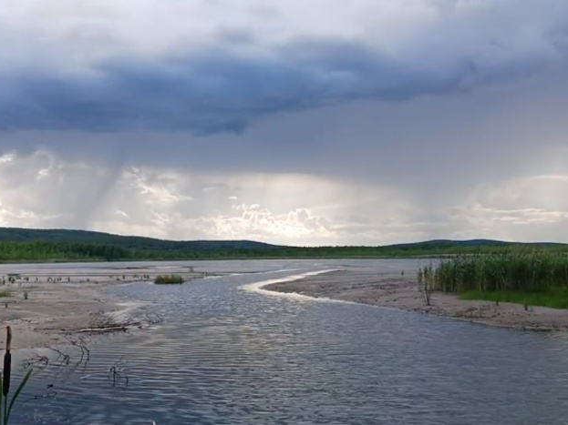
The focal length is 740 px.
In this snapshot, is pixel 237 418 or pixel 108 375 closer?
pixel 237 418

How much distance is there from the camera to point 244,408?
15.6m

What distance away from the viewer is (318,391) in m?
17.1

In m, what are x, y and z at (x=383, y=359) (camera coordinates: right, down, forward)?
(2.89, 4.27, 21.45)

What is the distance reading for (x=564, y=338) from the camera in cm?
2513

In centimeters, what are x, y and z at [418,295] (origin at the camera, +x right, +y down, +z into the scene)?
(770, 477, 4242)

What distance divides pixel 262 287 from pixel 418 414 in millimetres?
43350

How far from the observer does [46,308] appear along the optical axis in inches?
1493

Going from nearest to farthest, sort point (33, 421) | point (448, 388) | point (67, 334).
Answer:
point (33, 421)
point (448, 388)
point (67, 334)

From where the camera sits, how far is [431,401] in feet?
52.6

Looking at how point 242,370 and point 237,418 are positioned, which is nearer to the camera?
point 237,418

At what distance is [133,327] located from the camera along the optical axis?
29.7 meters

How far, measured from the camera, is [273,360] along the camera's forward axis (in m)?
21.3

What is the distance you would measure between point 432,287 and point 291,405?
1197 inches

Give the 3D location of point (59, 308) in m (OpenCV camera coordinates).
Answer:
(-11.61, 4.96, 38.12)

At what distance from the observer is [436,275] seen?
44520 millimetres

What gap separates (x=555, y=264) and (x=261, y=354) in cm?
2248

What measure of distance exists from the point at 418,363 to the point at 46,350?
11.6m

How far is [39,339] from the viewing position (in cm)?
2564

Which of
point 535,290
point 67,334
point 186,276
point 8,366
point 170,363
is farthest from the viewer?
point 186,276

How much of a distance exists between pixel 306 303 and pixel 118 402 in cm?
2603

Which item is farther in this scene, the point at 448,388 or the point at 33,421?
the point at 448,388

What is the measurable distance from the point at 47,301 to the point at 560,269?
2852 cm
